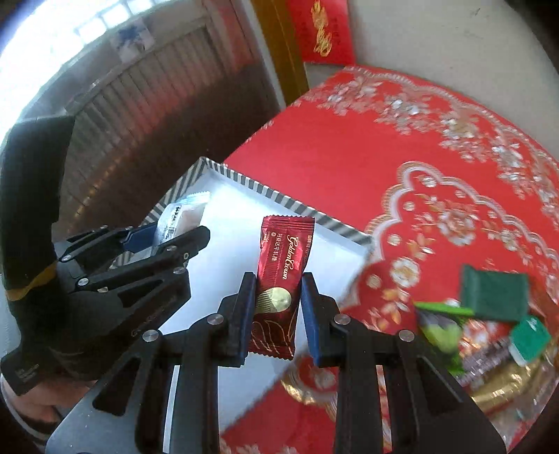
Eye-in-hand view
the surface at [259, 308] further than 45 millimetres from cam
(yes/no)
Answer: yes
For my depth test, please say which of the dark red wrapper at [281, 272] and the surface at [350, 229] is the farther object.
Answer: the surface at [350, 229]
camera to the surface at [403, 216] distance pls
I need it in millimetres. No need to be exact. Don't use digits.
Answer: one hundred eighty-seven millimetres
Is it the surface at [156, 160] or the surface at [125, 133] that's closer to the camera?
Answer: the surface at [125, 133]
